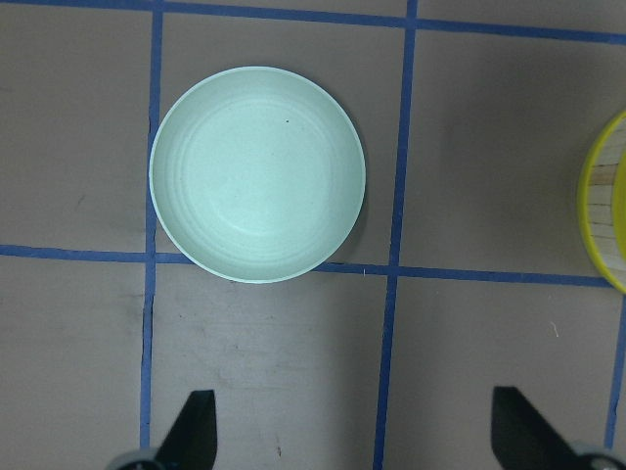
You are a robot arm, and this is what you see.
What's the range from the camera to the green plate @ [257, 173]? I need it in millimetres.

Approx. 443 mm.

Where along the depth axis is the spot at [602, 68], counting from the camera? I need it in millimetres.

Approx. 444 mm.

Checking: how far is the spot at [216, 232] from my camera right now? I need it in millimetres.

Approx. 445 mm.

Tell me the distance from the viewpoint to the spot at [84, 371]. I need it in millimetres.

Approx. 460 mm.

